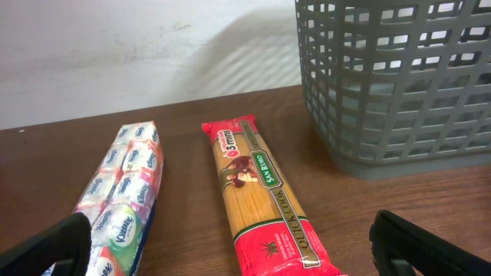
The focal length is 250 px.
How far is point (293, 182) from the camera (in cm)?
35.2
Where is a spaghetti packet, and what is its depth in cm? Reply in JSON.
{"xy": [280, 249], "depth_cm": 23.3}
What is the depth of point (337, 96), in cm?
29.1
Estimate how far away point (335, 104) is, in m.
0.30
